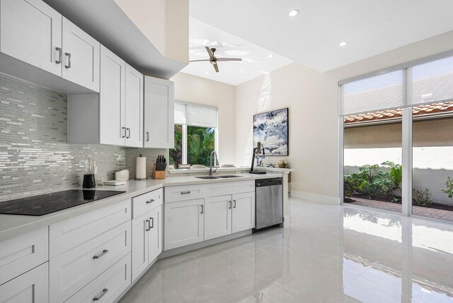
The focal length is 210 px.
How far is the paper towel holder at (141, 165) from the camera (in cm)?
266.4
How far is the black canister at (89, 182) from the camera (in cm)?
197.1
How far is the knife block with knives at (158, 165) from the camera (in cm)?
277.7
